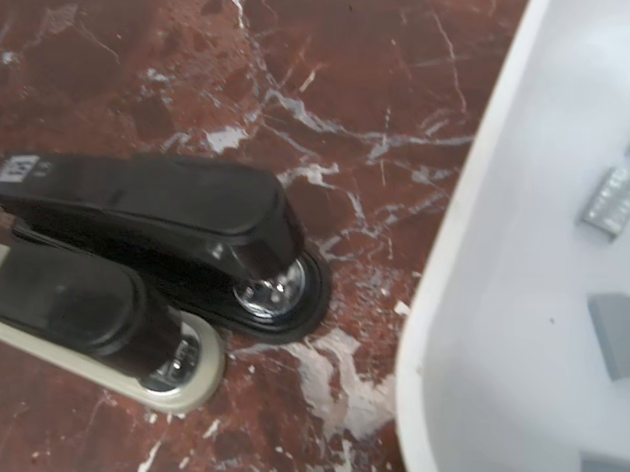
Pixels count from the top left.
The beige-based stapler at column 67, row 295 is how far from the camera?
The beige-based stapler at column 67, row 295 lies at roughly 12.4 centimetres from the camera.

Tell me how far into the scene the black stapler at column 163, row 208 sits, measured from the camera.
Seen from the camera, the black stapler at column 163, row 208 lies at a depth of 13.6 centimetres.

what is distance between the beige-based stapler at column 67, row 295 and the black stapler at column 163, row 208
The beige-based stapler at column 67, row 295 and the black stapler at column 163, row 208 sit about 3.8 centimetres from each other.

